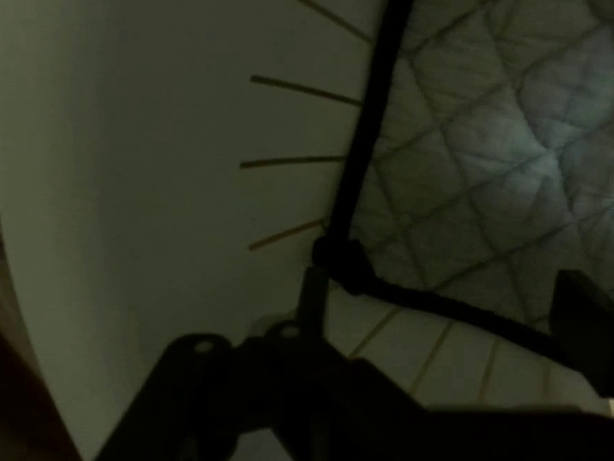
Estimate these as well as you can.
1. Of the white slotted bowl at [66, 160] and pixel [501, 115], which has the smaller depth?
The white slotted bowl at [66, 160].
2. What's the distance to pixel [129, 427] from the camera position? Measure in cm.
Approx. 9.0 cm.
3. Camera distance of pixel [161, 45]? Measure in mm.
Approx. 136 mm.
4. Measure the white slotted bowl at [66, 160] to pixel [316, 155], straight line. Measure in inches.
Approx. 3.8 in.
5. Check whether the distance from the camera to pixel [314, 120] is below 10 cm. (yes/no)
No.
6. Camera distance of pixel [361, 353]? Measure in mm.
Approx. 205 mm.
